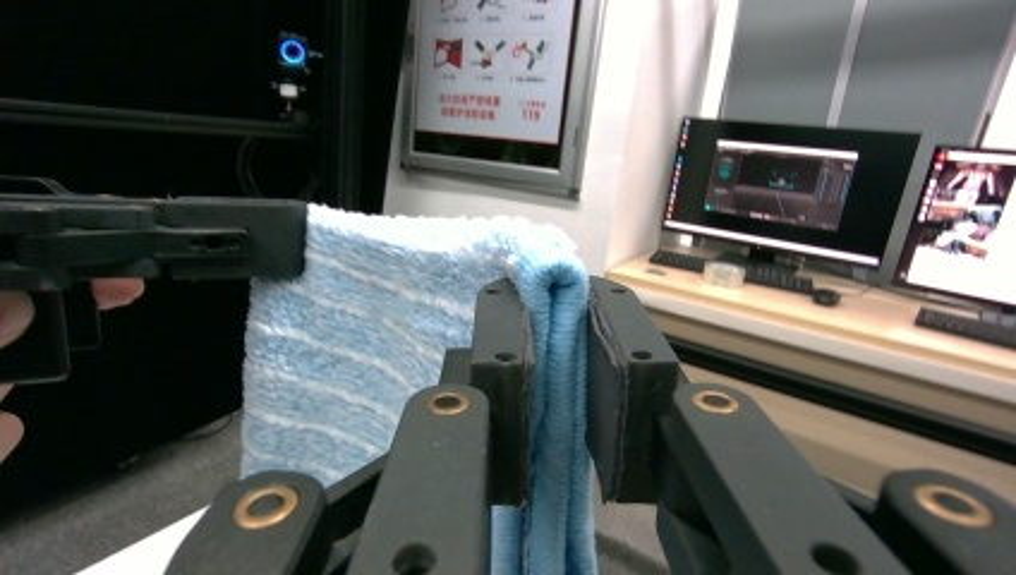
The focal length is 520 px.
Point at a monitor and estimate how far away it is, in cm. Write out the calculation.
Location: (784, 188)
Edges: (786, 252), (795, 125)
Size in the image = √((795 − 786)² + (252 − 125)²) = 127 px
Physical size ≈ 35.5 cm
Distance from the camera = focal length × physical size ÷ size in the image = 520 × 35.5 ÷ 127 = 145.4 cm
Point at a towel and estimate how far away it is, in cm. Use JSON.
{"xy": [353, 327], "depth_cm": 17.3}
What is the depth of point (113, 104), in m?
1.086
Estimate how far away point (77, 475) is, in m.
1.353
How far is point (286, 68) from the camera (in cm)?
134.2
